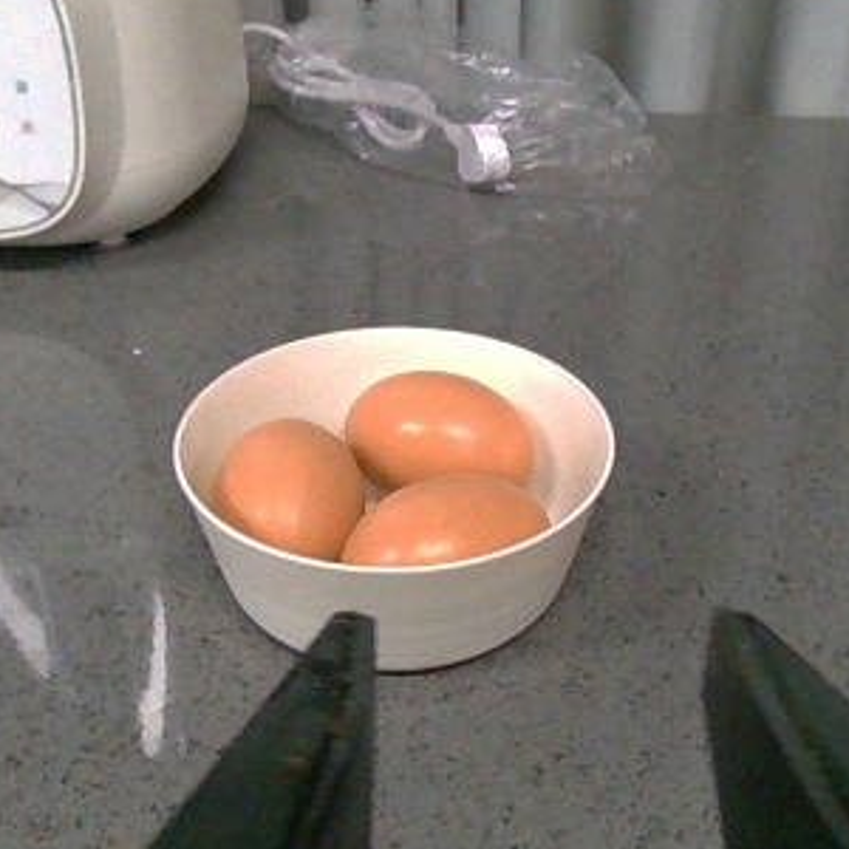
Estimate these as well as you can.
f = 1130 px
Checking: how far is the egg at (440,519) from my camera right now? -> 28.2 cm.
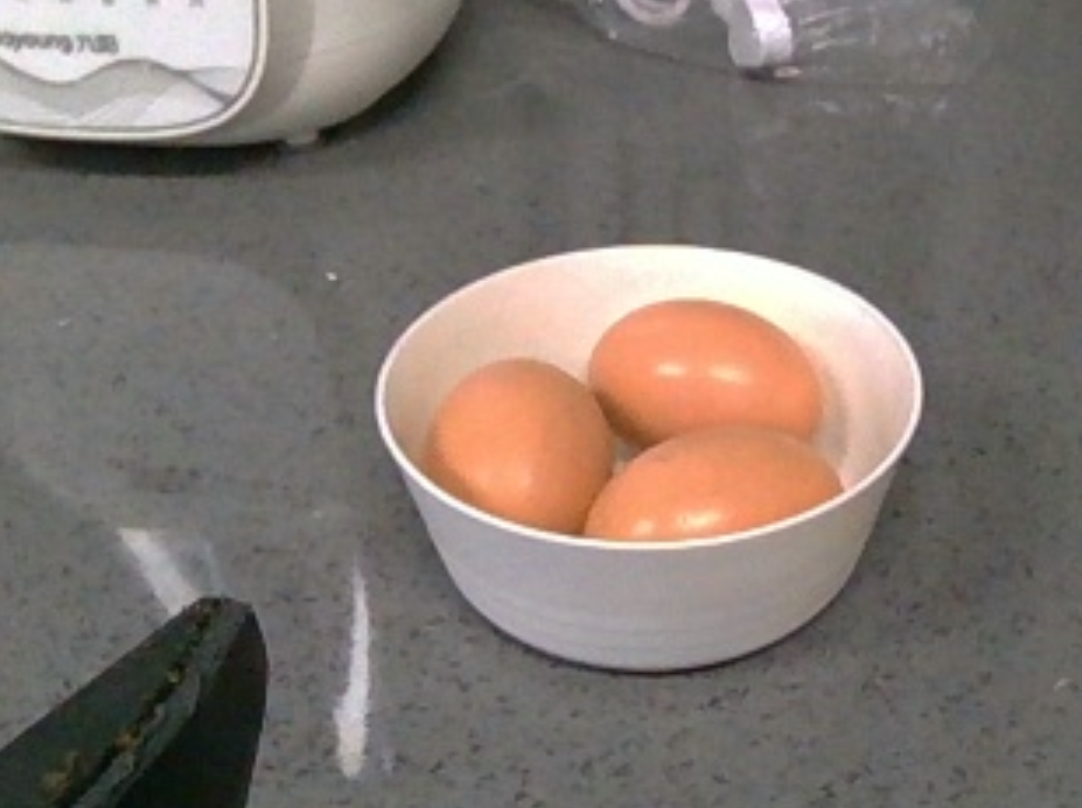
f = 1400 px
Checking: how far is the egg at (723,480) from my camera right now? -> 28.3 cm.
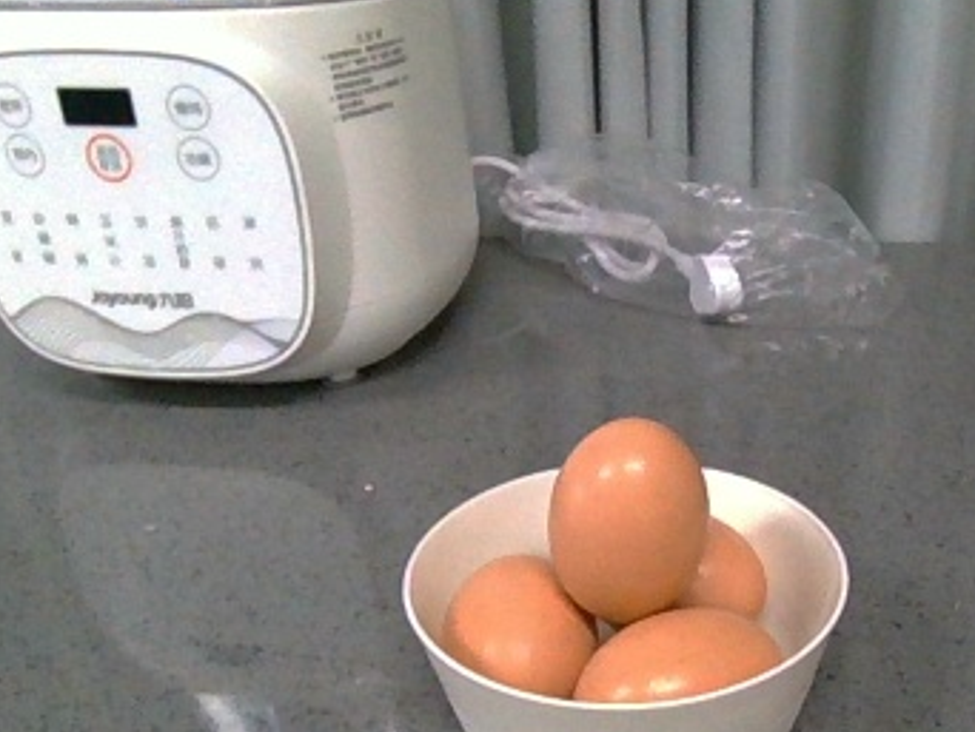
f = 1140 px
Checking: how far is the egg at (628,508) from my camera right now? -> 28.6 cm.
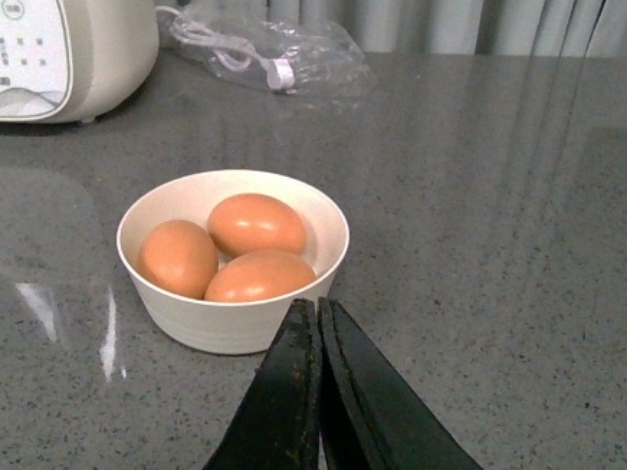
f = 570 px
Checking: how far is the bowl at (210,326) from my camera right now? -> 26.3 cm.
